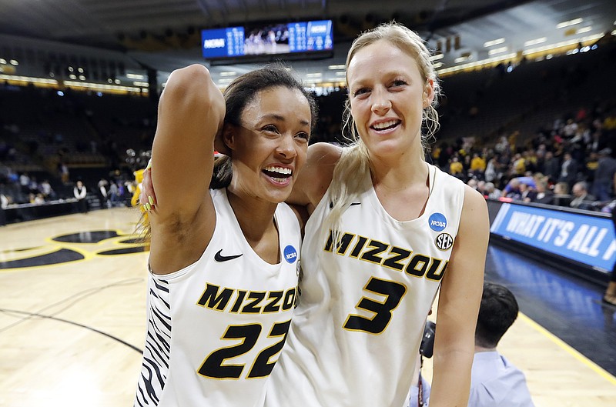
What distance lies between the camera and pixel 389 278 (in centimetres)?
117

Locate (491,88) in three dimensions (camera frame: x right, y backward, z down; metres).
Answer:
(8.15, -17.95, -5.13)

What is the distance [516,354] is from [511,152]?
1149cm

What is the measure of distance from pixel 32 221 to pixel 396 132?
12735 millimetres

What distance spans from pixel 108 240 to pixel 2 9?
967 centimetres

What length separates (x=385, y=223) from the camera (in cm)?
121

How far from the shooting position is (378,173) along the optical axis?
1.30 metres

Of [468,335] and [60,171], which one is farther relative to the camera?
[60,171]

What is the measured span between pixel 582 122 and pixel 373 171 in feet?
45.9

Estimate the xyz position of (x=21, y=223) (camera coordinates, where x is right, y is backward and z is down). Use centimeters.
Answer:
(-773, -1090, 54)

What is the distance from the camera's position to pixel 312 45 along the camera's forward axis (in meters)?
9.98

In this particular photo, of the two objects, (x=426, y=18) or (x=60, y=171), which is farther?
(x=60, y=171)

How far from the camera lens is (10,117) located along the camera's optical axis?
719 inches

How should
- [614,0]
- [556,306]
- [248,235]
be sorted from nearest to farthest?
[248,235], [556,306], [614,0]

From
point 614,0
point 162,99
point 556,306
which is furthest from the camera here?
point 614,0

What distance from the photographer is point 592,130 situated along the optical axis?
1112 centimetres

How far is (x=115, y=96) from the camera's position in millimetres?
21734

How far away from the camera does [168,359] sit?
107 centimetres

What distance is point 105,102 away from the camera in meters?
21.4

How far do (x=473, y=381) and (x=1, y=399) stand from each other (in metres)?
2.97

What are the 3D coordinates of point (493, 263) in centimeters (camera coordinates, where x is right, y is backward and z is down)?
(257, -559, 83)

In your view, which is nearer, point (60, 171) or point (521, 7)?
point (521, 7)

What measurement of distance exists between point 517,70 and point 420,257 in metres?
19.0
